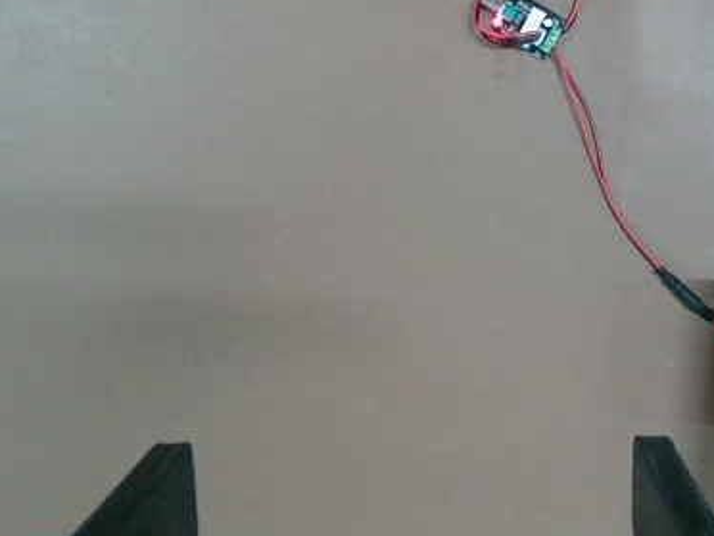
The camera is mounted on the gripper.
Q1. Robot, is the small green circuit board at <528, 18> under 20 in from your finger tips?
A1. Yes

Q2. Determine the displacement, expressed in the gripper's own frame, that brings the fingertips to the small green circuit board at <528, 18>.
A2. Right by 2.3 in, then up by 5.7 in, then forward by 16.1 in

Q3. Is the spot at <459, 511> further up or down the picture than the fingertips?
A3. Down

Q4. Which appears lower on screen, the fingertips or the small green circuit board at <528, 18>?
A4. The fingertips

